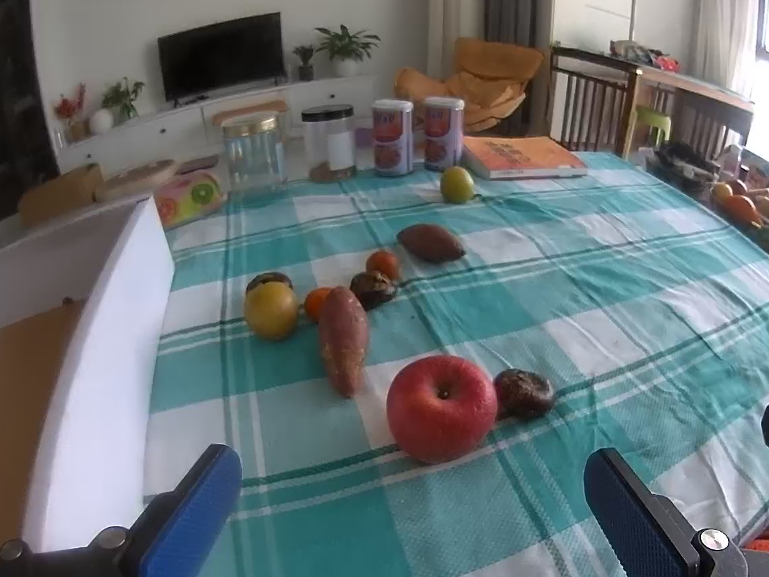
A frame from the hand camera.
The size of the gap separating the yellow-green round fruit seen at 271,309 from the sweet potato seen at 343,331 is 3 cm.
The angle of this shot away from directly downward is 55°.
